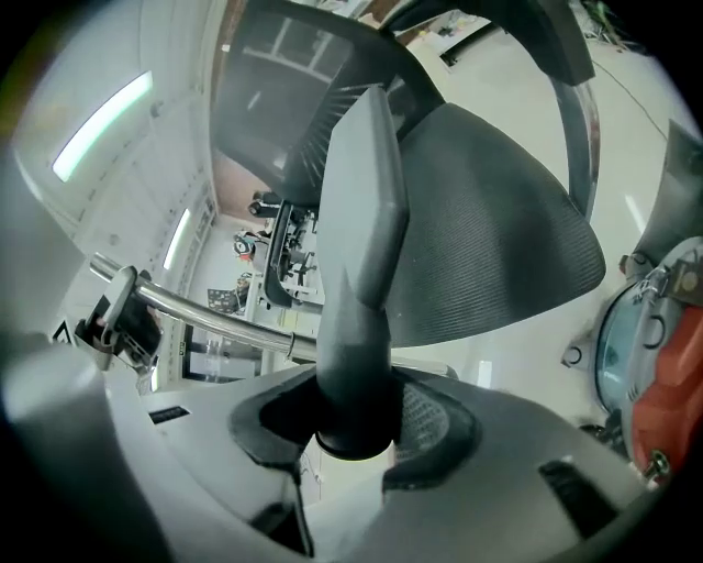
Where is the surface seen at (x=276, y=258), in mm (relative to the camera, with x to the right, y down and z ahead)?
(-208, -71, 409)

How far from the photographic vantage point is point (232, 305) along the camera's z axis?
1587 mm

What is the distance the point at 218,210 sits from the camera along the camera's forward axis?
13.437 ft

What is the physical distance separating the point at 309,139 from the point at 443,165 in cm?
33.5

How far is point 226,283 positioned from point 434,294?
574.1 cm

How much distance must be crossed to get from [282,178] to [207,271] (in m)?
5.568

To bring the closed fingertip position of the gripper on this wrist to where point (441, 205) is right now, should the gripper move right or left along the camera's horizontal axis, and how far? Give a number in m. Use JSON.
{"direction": "right", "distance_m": 0.141}

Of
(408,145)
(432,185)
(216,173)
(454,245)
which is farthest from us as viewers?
(216,173)

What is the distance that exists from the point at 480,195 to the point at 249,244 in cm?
255.0

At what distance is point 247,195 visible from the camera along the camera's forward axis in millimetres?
3578

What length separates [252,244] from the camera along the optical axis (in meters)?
2.084

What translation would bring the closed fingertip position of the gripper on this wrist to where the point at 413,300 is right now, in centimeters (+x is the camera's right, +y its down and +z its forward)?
(9.8, -3.0, 14.7)

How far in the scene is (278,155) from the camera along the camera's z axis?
37.5 centimetres

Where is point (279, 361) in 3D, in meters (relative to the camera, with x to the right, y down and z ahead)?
(-1.840, 1.821, 3.624)

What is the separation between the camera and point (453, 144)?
213 millimetres

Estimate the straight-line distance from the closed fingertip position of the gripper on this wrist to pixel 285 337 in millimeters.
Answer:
159

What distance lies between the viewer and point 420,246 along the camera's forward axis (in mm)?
256

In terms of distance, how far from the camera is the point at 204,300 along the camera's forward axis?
3.917 meters

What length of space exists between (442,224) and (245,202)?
530.6 cm

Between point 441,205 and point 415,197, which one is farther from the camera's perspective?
point 415,197

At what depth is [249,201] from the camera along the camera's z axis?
382.5 cm

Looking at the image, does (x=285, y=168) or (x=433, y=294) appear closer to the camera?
(x=433, y=294)

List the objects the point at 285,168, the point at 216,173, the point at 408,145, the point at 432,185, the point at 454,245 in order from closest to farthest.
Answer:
1. the point at 454,245
2. the point at 432,185
3. the point at 408,145
4. the point at 285,168
5. the point at 216,173

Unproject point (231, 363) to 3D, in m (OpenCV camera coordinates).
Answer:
(-3.777, 2.353, 4.092)

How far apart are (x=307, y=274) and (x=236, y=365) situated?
4.184m
